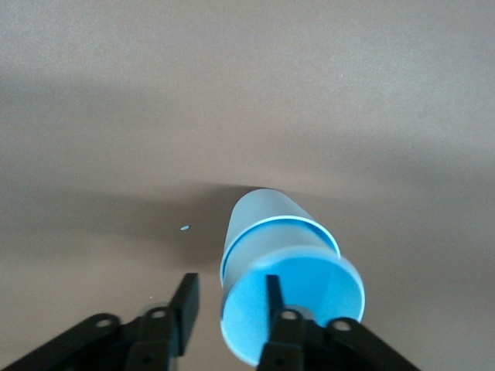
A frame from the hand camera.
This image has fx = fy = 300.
Is the gripper more to the left than the brighter cup at pixel (274, 237) is? Answer in JSON.
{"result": true}

Determine, in the wrist camera frame, whether the TCP must shift up or down to point straight at the brighter cup at pixel (274, 237). Answer in JSON.
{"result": "up"}

I'd like the distance from the camera to the brighter cup at pixel (274, 237). (in inches) Answer in JSON.
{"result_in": 6}

